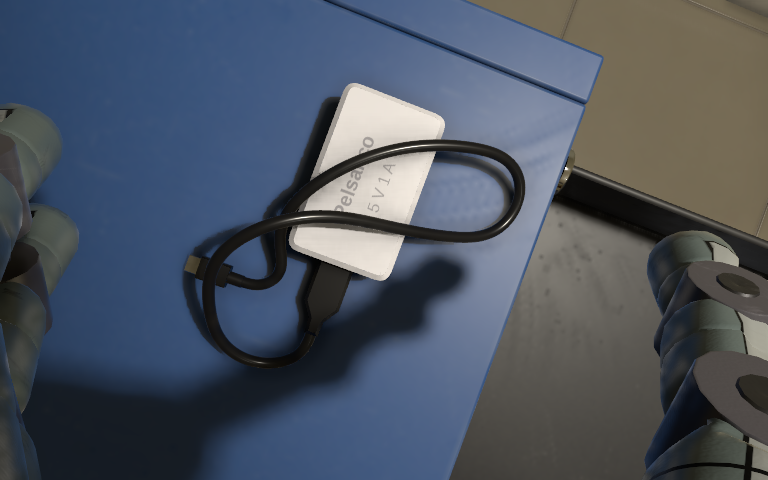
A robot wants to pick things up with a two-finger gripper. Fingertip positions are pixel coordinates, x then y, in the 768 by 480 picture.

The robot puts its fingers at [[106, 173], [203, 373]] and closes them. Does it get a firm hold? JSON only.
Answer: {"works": false, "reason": "misses"}

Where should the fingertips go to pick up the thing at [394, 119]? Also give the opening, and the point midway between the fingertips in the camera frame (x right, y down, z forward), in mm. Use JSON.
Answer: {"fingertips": [[278, 149], [416, 289]], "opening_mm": 74, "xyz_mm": [-14, -7, 212]}

